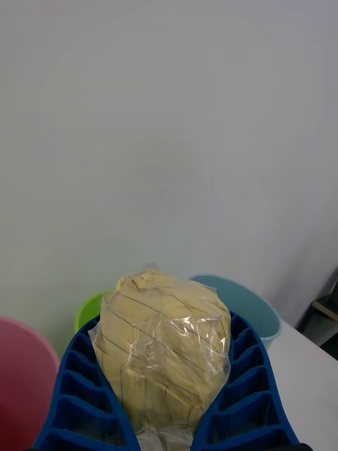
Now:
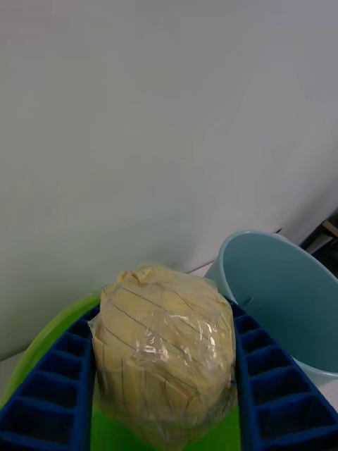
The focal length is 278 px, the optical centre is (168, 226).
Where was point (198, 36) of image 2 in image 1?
[161, 176]
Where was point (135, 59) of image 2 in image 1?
[133, 187]
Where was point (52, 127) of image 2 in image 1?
[96, 215]
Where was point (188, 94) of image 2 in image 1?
[159, 200]
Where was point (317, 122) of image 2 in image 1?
[253, 214]
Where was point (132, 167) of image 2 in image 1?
[132, 237]
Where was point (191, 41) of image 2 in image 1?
[158, 178]
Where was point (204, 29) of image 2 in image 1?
[164, 173]
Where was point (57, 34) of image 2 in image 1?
[102, 180]
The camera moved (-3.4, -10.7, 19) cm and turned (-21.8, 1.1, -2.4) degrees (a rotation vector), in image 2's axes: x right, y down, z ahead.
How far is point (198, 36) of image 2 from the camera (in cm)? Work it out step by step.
In image 1: (161, 176)
Lens distortion: small
Without the rotation = (161, 176) rotated by (21.8, -1.1, 2.4) degrees = (159, 52)
Parallax in x = 159 - 198 = -39 px
Pixels from centre = 159 - 168 = -9 px
Depth = (focal length × move right - pixels from centre × move ahead) / parallax = (278 × (-3.4) - (-9) × 19) / (-39) = (-945.2 - (-171)) / (-39) = -774.2 / (-39) = 19.9 cm
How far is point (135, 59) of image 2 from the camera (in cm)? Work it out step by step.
In image 1: (133, 187)
Lens distortion: small
Without the rotation = (133, 187) rotated by (21.8, -1.1, 2.4) degrees = (126, 65)
Parallax in x = 126 - 135 = -9 px, too small to triangulate
Estimated depth ≈ 18.3 cm
